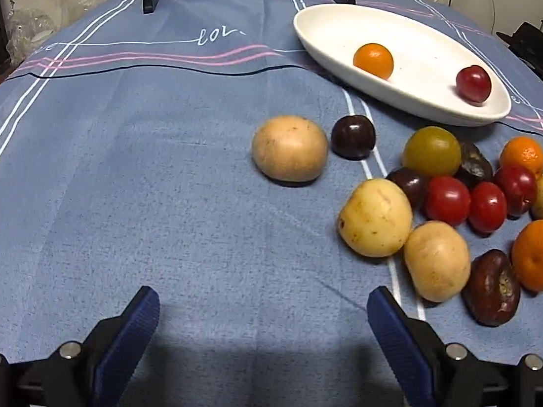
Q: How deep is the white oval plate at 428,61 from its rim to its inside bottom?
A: 0.030 m
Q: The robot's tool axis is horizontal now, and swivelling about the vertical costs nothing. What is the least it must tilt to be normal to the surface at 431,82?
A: 90°
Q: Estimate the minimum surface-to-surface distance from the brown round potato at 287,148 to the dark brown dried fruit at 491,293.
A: 0.100 m
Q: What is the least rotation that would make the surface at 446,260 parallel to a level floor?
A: 30°
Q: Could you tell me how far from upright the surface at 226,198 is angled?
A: 90°
